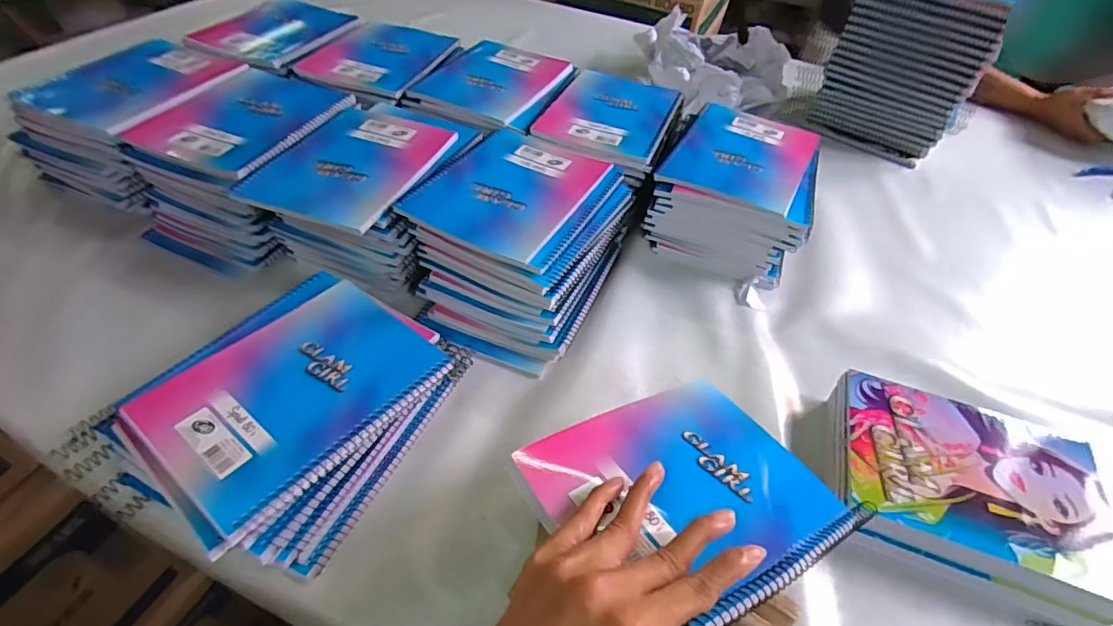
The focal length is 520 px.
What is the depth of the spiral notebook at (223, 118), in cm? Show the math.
Edges: (119, 139), (354, 98)
Actual size ≈ 27.2 cm
Apparent size = √((354 - 119)² + (139 - 98)²) = 239 px
Depth = focal length · actual size / apparent size = 520 · 27.2 / 239 = 59.2 cm
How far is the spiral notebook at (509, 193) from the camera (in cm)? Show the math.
Edges: (395, 209), (622, 177)
Actual size ≈ 23.6 cm
Apparent size = √((622 - 395)² + (209 - 177)²) = 229 px
Depth = focal length · actual size / apparent size = 520 · 23.6 / 229 = 53.6 cm
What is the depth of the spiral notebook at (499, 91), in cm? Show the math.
Edges: (404, 101), (574, 69)
Actual size ≈ 23.7 cm
Apparent size = √((574 - 404)² + (101 - 69)²) = 173 px
Depth = focal length · actual size / apparent size = 520 · 23.7 / 173 = 71.2 cm
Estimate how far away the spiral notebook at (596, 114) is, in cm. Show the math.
Edges: (549, 105), (664, 140)
Actual size ≈ 15.4 cm
Apparent size = √((664 - 549)² + (140 - 105)²) = 120 px
Depth = focal length · actual size / apparent size = 520 · 15.4 / 120 = 66.7 cm
